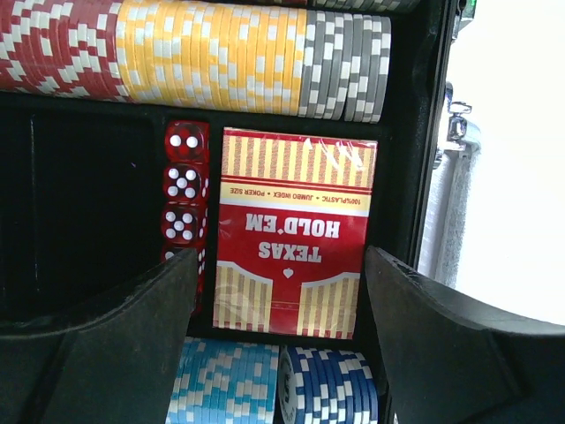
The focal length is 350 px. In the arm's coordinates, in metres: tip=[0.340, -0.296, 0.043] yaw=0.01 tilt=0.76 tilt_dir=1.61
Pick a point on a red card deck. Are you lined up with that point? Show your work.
Red card deck: at (295, 192)
Where the gripper would land if lowered vertically: (281, 254)
Gap right in the picture: about 0.006 m
Gap up in the picture: about 0.027 m
Picture right, in the arm's axes = (cos(yaw), sin(yaw)) = (cos(0.01), sin(0.01)) = (1.000, 0.010)
Picture up, in the arm's axes = (-sin(yaw), cos(yaw)) = (-0.010, 1.000)
Move = gap right * picture right + gap up * picture up = 0.006 * (1.000, 0.010) + 0.027 * (-0.010, 1.000) = (0.006, 0.027) m
New position = tip + move = (0.340, -0.296) + (0.006, 0.027) = (0.346, -0.269) m
Length of the move = sqrt(0.006^2 + 0.027^2) = 0.028 m
Lined up (within 0.02 m)? 0.028 >= 0.02, so no
